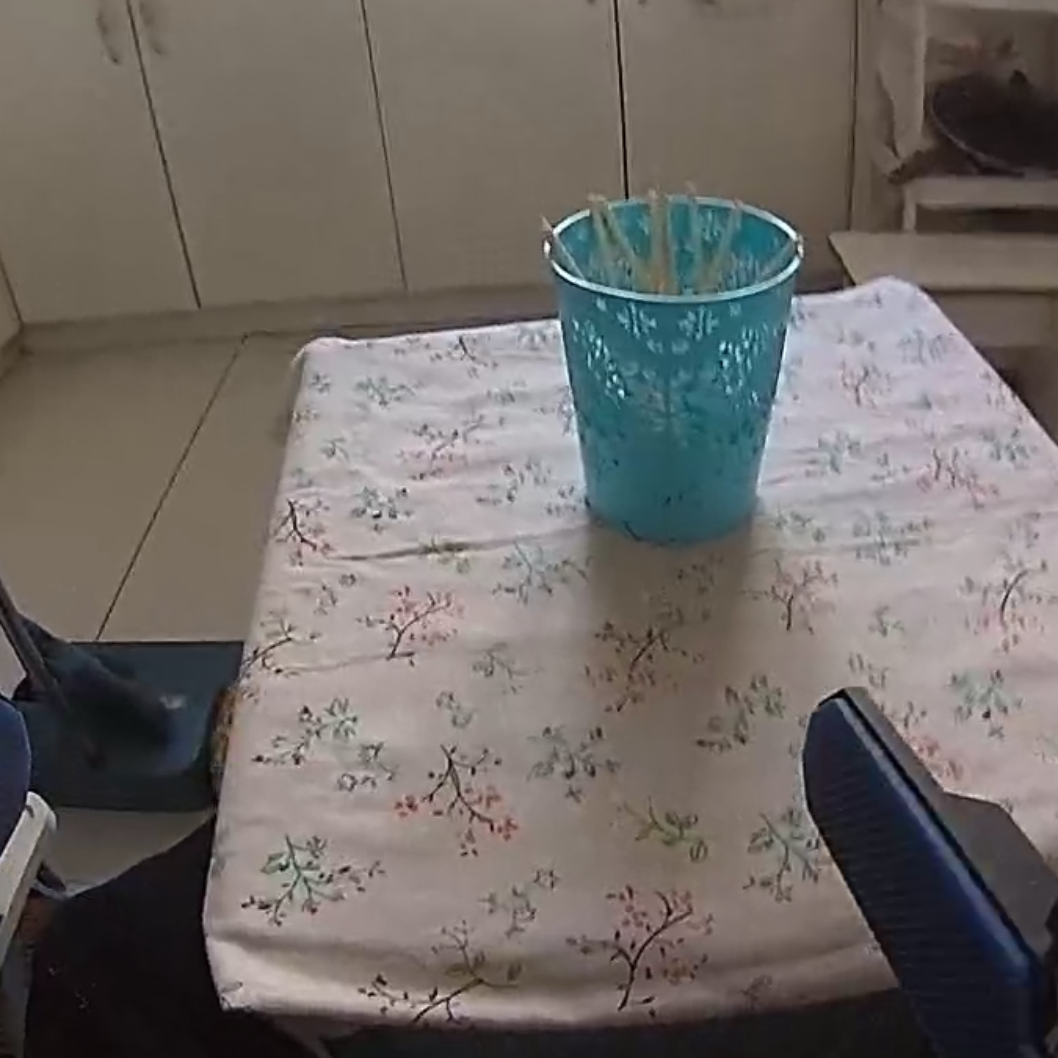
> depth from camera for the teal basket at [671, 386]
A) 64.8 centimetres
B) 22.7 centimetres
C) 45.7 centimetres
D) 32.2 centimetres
C
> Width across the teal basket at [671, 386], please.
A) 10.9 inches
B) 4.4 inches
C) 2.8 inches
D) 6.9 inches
B
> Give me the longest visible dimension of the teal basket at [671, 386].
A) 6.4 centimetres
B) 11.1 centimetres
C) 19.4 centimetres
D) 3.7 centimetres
C
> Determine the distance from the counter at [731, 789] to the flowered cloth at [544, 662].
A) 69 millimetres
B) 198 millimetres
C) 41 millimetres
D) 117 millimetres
D
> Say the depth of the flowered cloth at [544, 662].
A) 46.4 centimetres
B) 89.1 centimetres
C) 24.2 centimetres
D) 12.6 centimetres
A
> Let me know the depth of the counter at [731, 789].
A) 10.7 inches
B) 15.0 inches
B
